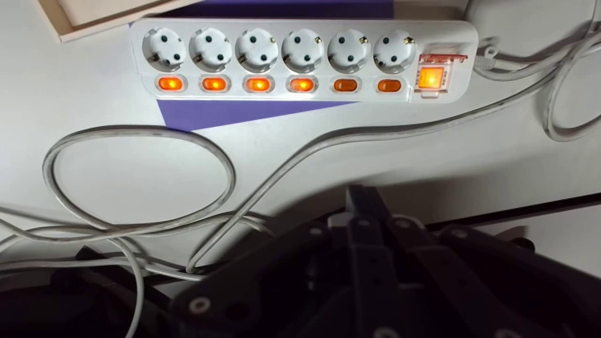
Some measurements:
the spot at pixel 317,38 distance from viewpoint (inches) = 12.4
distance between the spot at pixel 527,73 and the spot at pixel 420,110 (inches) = 4.1
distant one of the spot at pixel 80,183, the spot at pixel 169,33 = spot at pixel 80,183
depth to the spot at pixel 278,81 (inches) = 12.9
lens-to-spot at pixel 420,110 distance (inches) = 14.9
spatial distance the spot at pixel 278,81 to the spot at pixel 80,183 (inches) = 11.0
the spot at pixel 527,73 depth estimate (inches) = 13.4
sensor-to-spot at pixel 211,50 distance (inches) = 12.9
